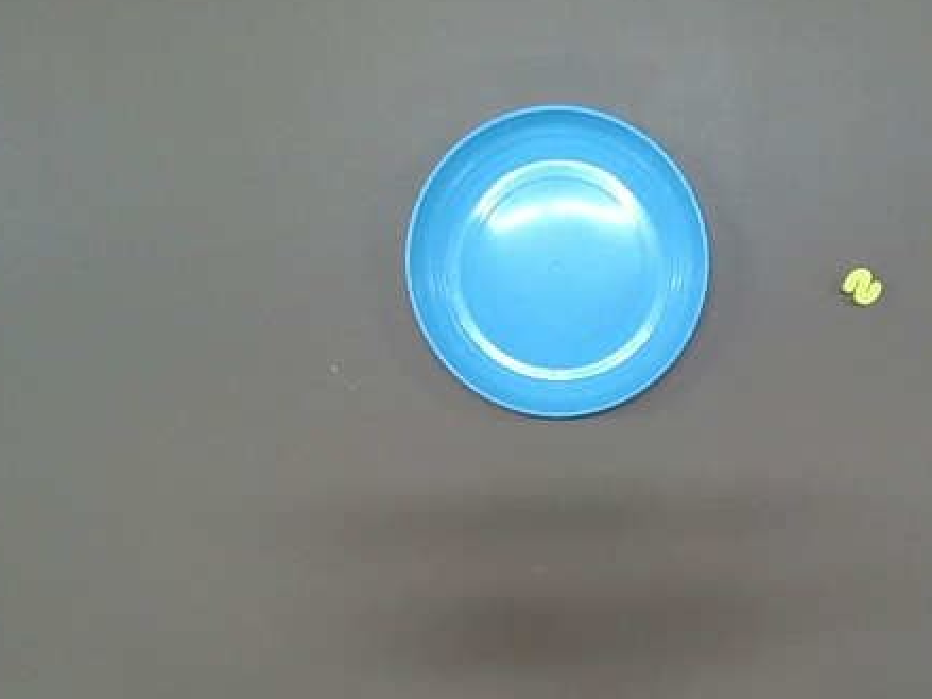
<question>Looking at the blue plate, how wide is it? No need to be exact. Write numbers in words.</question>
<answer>One hundred ninety-eight millimetres</answer>
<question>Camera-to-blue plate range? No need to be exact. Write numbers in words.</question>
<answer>Five hundred forty-eight millimetres</answer>
